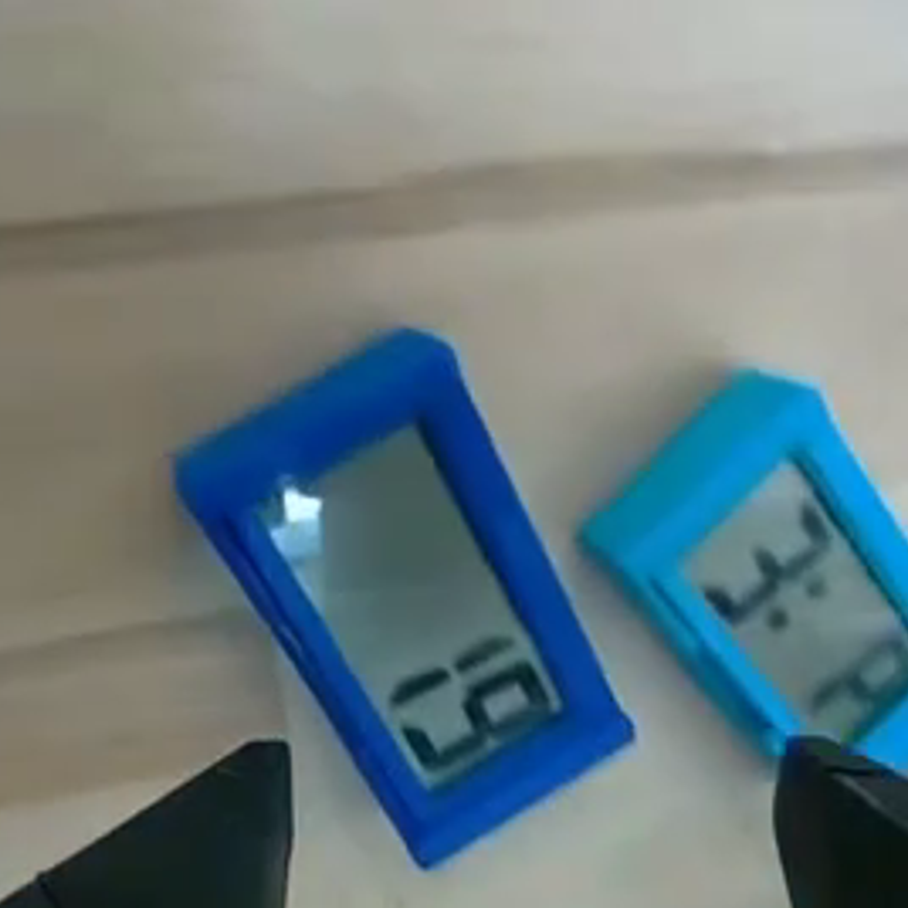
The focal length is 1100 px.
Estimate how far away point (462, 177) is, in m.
0.134
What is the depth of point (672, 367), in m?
0.151
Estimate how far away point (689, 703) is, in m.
0.171
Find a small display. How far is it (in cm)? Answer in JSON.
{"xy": [777, 567], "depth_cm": 15.2}
